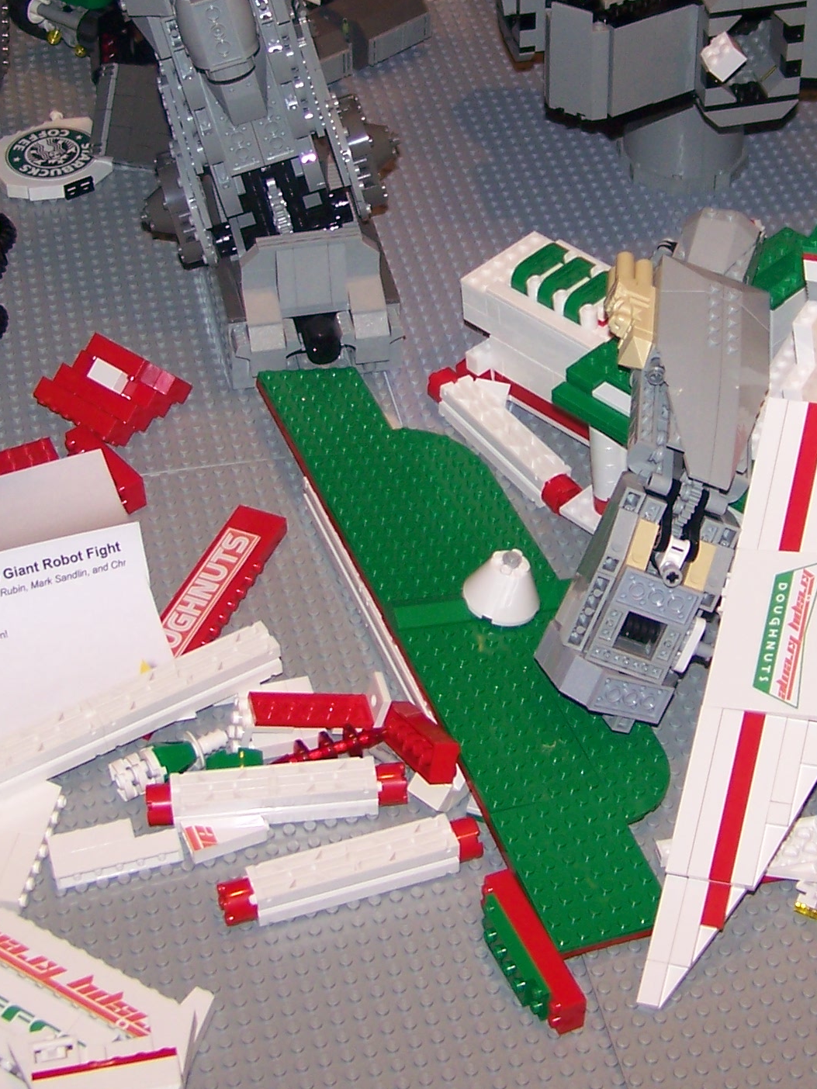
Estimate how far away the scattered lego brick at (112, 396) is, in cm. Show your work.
Opposite edges: (34, 394), (190, 386)
Real size ≈ 7.3 cm
Size in the image = √((190 − 34)² + (394 − 386)²) = 156 px
Focal length ≈ 2220 px
Depth = focal length × real size ÷ size in the image = 2220 × 7.3 ÷ 156 = 103.9 cm
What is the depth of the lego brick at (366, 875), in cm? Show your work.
Opposite edges: (220, 905), (480, 835)
Real size ≈ 10.0 cm
Size in the image = √((480 − 220)² + (905 − 835)²) = 269 px
Depth = focal length × real size ÷ size in the image = 2220 × 10.0 ÷ 269 = 82.5 cm
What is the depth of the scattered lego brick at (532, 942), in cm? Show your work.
Opposite edges: (485, 877), (572, 1031)
Real size ≈ 6.3 cm
Size in the image = √((572 − 485)² + (1031 − 877)²) = 177 px
Depth = focal length × real size ÷ size in the image = 2220 × 6.3 ÷ 177 = 79.0 cm
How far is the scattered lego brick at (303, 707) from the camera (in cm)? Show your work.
Opposite edges: (250, 709), (372, 711)
Real size ≈ 4.8 cm
Size in the image = √((372 − 250)² + (711 − 709)²) = 122 px
Depth = focal length × real size ÷ size in the image = 2220 × 4.8 ÷ 122 = 87.3 cm
